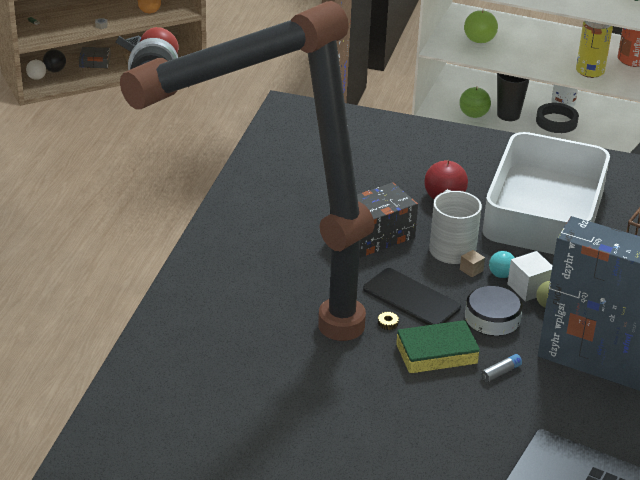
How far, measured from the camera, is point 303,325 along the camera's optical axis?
2156 millimetres

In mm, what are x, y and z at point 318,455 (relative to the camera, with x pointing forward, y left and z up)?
(1938, 2, -292)

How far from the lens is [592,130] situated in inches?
132.47

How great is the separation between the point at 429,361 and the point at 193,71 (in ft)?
1.783

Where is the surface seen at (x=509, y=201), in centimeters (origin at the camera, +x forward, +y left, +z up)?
(243.1, -32.2, 6.5)

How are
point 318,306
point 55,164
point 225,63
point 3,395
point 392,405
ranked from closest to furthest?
point 225,63 < point 392,405 < point 318,306 < point 3,395 < point 55,164

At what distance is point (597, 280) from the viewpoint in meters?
1.992

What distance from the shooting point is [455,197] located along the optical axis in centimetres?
230.2

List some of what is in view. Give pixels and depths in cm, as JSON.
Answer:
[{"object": "ball", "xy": [501, 264], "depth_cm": 223.7}, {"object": "cube", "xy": [472, 263], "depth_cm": 224.9}]

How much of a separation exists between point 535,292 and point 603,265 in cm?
25.6

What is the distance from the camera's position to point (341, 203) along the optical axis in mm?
2003

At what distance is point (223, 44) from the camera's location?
1.903m

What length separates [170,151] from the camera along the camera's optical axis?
386.0 cm

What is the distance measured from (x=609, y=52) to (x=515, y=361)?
143.5cm

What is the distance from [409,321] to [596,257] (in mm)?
331

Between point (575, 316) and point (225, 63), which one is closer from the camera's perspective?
point (225, 63)

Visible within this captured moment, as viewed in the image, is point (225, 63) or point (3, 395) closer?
point (225, 63)

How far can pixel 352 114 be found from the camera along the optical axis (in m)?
2.645
